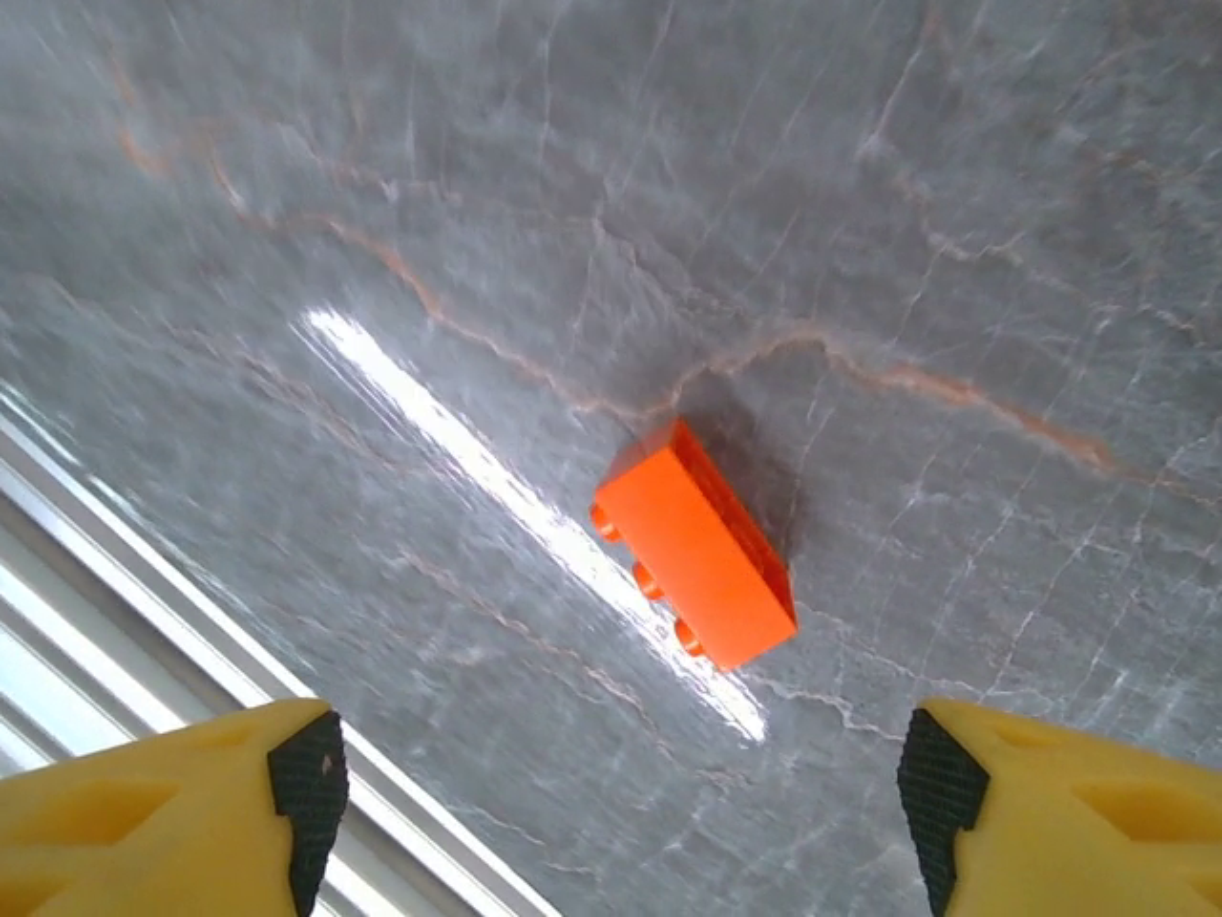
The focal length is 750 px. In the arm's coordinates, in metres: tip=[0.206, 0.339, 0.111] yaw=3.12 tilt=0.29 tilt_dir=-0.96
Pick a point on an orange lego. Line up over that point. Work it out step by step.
Orange lego: at (697, 553)
Where the gripper would land: (673, 559)
Offset right in the picture ~ 0.005 m
Offset up in the picture ~ 0.002 m
Picture right, in the arm's axes = (cos(yaw), sin(yaw)) = (cos(3.12), sin(3.12)) = (-1.000, 0.022)
Picture up, in the arm's axes = (-sin(yaw), cos(yaw)) = (-0.022, -1.000)
Move = offset right * picture right + offset up * picture up = 0.005 * (-1.000, 0.022) + 0.002 * (-0.022, -1.000) = (-0.005, -0.002) m
New position = tip + move = (0.206, 0.339) + (-0.005, -0.002) = (0.201, 0.337) m
Length of the move = sqrt((-0.005)**2 + (-0.002)**2) = 0.005 m
Lined up to begin with (within 0.02 m)? 0.005 < 0.02, so yes
